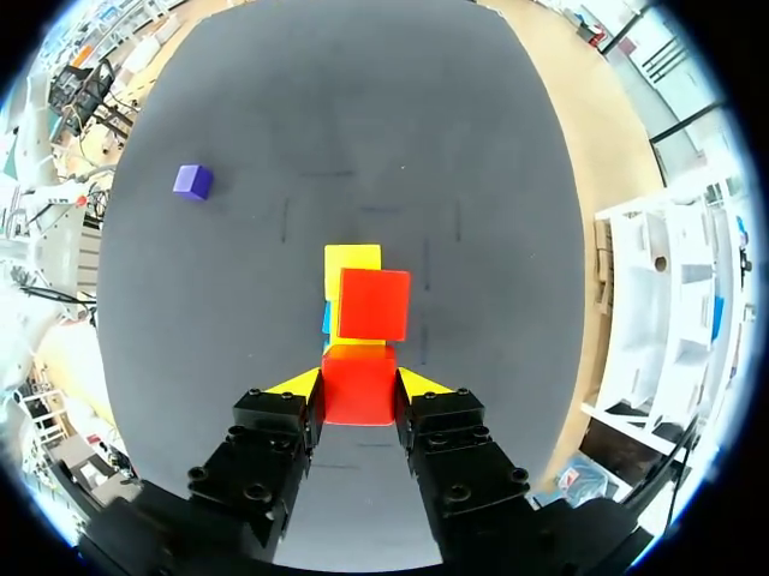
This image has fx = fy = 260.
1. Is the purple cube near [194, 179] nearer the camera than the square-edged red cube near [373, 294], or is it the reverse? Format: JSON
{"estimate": "square-edged red cube"}
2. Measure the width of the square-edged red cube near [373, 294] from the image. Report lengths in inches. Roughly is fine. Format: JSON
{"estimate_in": 1}
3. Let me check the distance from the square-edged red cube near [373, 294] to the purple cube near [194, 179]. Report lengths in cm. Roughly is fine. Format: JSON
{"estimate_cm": 22}
